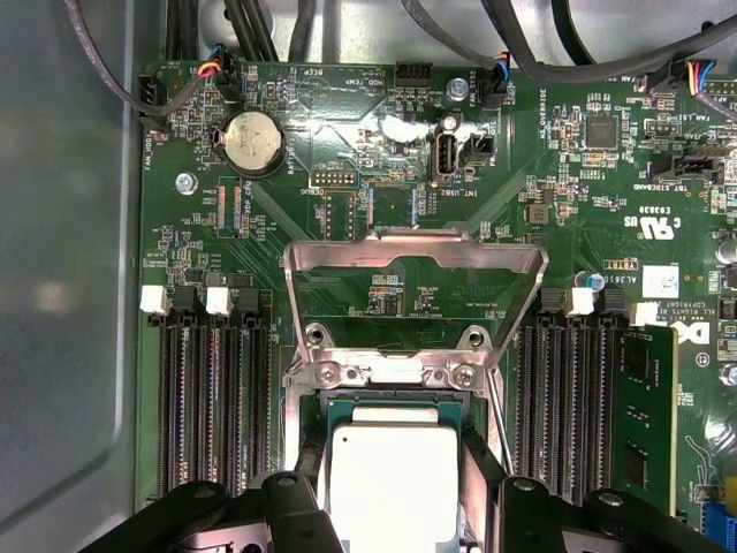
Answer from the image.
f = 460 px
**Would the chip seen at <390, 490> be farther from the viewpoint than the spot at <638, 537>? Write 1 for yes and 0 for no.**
1

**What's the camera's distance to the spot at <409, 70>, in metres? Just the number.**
0.157

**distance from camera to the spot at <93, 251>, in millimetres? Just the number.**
137

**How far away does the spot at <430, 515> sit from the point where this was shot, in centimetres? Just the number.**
14.7

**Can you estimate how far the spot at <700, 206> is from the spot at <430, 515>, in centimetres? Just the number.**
14.3

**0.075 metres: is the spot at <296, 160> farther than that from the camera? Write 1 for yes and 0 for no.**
1

